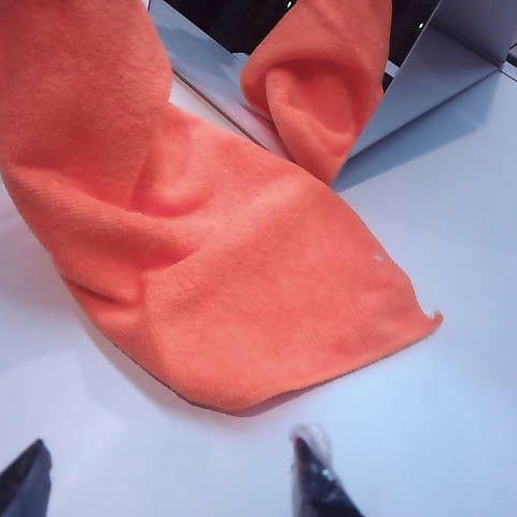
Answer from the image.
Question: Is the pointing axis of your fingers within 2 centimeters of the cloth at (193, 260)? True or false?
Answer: false

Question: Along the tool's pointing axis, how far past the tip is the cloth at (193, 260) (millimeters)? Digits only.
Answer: 148

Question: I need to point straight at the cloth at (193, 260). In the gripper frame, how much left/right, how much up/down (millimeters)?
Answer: left 8, down 49

